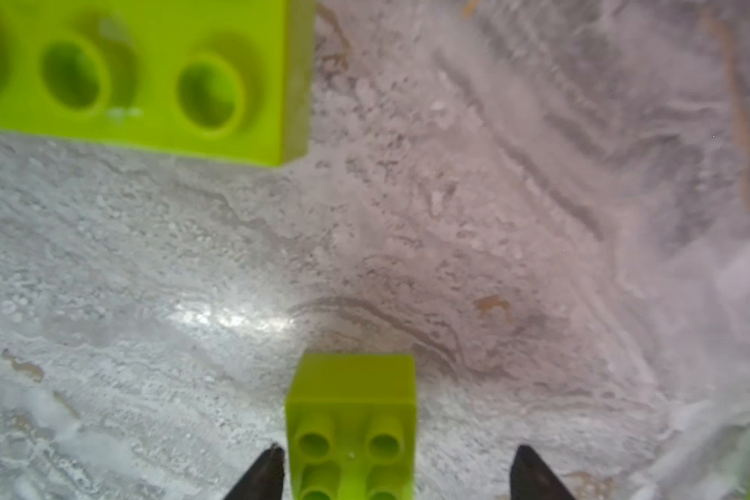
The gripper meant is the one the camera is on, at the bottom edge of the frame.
(1) Where do I need to move, side to side and up and down, to be pointing at the longer lime brick @ (135,39)?
A: left by 3.3 cm, up by 9.0 cm
B: left by 3.3 cm, down by 9.0 cm
C: right by 3.3 cm, up by 9.0 cm
D: right by 3.3 cm, down by 9.0 cm
Solution: A: left by 3.3 cm, up by 9.0 cm
(2) Sideways move to line up with the square lego brick @ (353,394), please. I need it in cm.
Solution: Left by 1.0 cm.
(3) vertical distance from gripper axis to the square lego brick @ (353,394) (gripper frame) (cm)?
Solution: Up by 2.0 cm.
